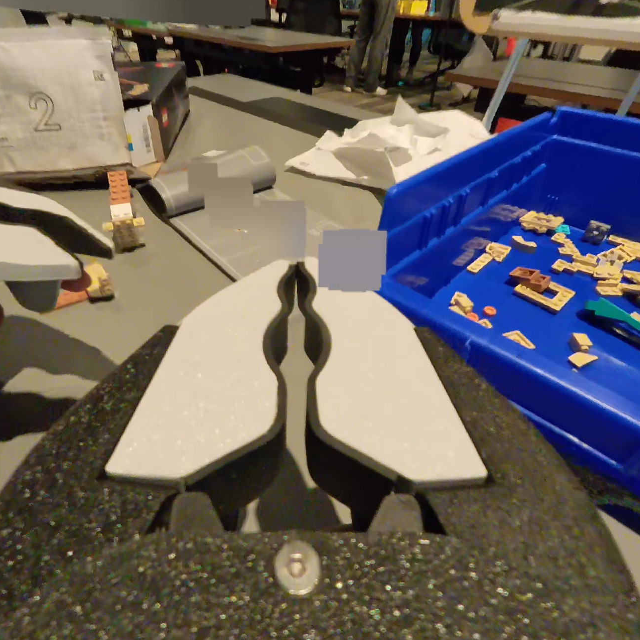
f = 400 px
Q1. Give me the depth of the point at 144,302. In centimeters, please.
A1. Its depth is about 28.2 centimeters.

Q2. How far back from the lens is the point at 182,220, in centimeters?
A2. 36.3 centimeters from the camera.

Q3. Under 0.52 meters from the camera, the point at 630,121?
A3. yes

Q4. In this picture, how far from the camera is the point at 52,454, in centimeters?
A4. Estimated at 6.6 centimeters.

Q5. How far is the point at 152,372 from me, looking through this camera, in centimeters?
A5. It's about 8.1 centimeters away.

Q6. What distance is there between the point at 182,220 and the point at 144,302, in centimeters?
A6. Estimated: 11.5 centimeters.

